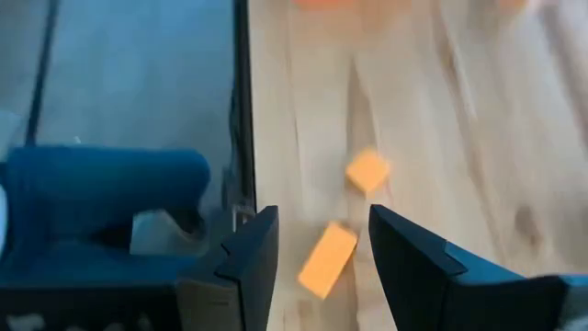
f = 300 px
Q1. Longest side of the orange bar block at pixel (319, 274) — how long?
1) 61 millimeters 2) 21 millimeters 3) 36 millimeters
A1. 1

Q2. Before the grasp: does the orange bar block at pixel (319, 274) fit within a 70 millimeters grip aperture?
1) Yes 2) No
A2. 1

Q3. camera to the orange bar block at pixel (319, 274) distance pls
1) 381 millimeters 2) 180 millimeters 3) 262 millimeters
A3. 3

